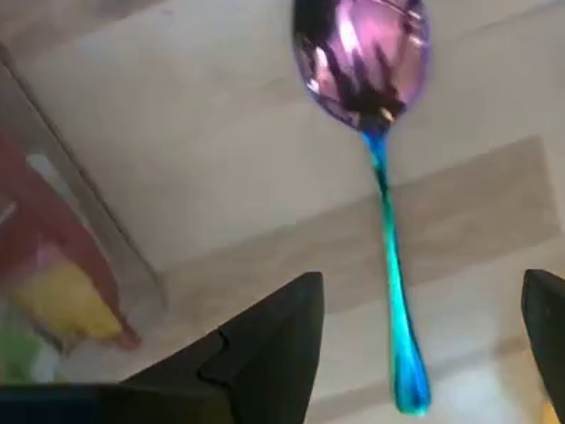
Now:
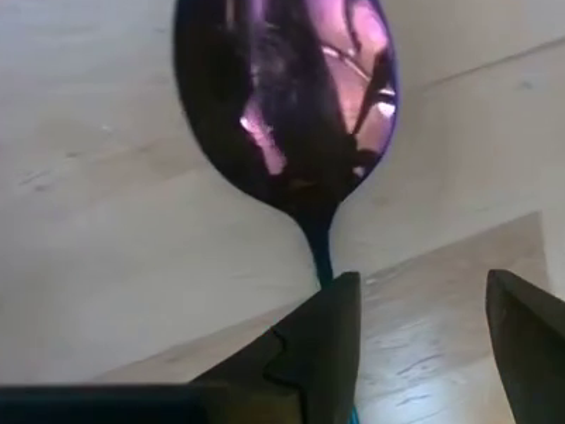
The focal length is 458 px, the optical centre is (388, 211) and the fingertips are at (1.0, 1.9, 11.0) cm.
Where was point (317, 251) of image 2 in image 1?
[376, 160]
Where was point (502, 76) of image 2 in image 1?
[505, 33]
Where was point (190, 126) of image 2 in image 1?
[298, 68]
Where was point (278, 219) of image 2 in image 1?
[350, 137]
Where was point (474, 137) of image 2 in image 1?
[487, 77]
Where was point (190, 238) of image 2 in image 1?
[294, 149]
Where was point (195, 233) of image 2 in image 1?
[297, 145]
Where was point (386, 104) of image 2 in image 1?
[418, 37]
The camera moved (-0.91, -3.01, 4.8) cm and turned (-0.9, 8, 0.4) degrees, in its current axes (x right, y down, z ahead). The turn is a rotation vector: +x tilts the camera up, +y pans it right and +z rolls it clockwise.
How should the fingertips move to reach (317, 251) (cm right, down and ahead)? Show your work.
In image 1: (376, 160)
Lens distortion: small
With the camera's turn undone = (376, 160) rotated by (0.9, -8, -0.4) degrees = (311, 152)
Disparity in y = 152 - 251 = -99 px
Pixels from centre = 152 - 211 = -59 px
Depth = (focal length * move down - pixels from centre * move ahead) / disparity = (458 * (-3.01) - (-59) * 4.8) / (-99) = (-1378.58 - (-283.2)) / (-99) = -1095.38 / (-99) = 11.1 cm
Right of the camera = (x - centre x) * depth / focal length = (317 - 388) * 11.1 / 458 = -1.7 cm
Down from the camera = (y - centre y) * depth / focal length = (251 - 211) * 11.1 / 458 = 1.0 cm
From the fingertips = (right, down, depth) - fingertips = (-1.7, 1.0, 11.1) - (1.0, 1.9, 11.0) = (-2.7, -0.9, 0.1) cm
Between the fingers? maybe
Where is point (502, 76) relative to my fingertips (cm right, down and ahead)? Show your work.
In image 1: (505, 33)
Lens distortion: small
With the camera's turn undone = (505, 33) rotated by (0.9, -8, -0.4) degrees = (438, 29)
Disparity in x = 438 - 502 = -64 px
Pixels from centre = 438 - 388 = 50 px
Depth = (focal length * move right - pixels from centre * move ahead) / disparity = (458 * (-0.91) - 50 * 4.8) / (-64) = (-416.78 - 240) / (-64) = -656.78 / (-64) = 10.3 cm
Right of the camera = (x - centre x) * depth / focal length = (502 - 388) * 10.3 / 458 = 2.6 cm
Down from the camera = (y - centre y) * depth / focal length = (76 - 211) * 10.3 / 458 = -3.0 cm
From the fingertips = (right, down, depth) - fingertips = (2.6, -3.0, 10.3) - (1.0, 1.9, 11.0) = (1.6, -4.9, -0.7) cm
Between the fingers? no
